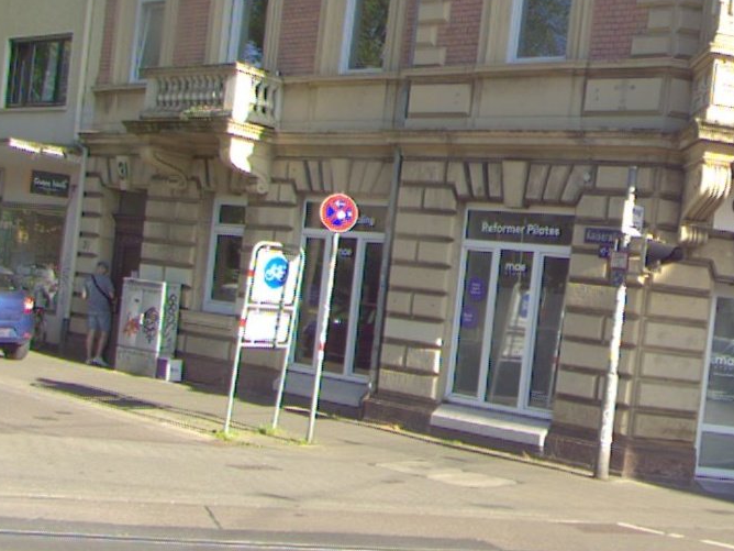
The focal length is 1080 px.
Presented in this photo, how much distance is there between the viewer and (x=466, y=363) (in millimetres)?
14681

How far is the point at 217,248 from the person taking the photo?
19.1 m

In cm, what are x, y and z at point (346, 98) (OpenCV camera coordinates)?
(-22, -250, 1665)

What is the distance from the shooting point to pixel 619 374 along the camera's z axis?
12.5 meters

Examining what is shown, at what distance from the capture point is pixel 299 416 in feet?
51.2

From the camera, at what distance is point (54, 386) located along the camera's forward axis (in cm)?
1680

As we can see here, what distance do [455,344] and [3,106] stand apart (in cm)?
1301

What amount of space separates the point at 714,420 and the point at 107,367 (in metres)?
11.0

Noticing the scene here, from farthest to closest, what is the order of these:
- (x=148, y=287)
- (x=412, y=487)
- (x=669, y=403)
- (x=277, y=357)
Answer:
1. (x=148, y=287)
2. (x=277, y=357)
3. (x=669, y=403)
4. (x=412, y=487)

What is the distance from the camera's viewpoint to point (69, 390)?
1642 cm

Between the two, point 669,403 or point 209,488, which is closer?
point 209,488

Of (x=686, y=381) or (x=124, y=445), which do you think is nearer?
(x=124, y=445)

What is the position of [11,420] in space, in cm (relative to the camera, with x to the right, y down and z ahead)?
(-365, 151, 1267)

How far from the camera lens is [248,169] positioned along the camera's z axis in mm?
17415

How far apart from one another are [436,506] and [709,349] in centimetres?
513

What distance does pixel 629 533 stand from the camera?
862 cm

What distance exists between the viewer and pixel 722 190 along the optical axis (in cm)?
1144

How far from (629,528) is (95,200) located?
47.0 ft

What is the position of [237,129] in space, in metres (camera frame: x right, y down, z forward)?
(-1.78, -2.05, 17.03)

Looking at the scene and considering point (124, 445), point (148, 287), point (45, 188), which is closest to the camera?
point (124, 445)

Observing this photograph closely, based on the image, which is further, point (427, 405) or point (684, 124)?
point (427, 405)

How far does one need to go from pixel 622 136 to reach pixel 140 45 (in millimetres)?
11186

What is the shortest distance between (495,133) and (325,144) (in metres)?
3.44
